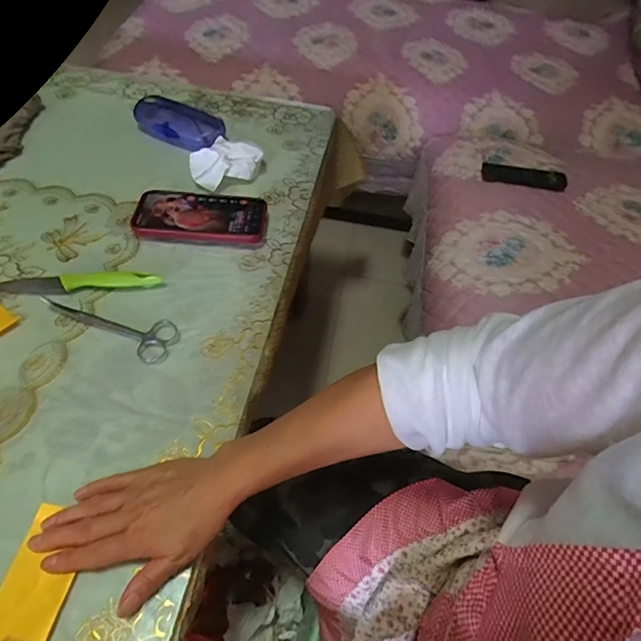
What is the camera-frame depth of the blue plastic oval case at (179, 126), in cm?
71.7
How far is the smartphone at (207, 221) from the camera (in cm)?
59.8
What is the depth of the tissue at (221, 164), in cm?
66.0
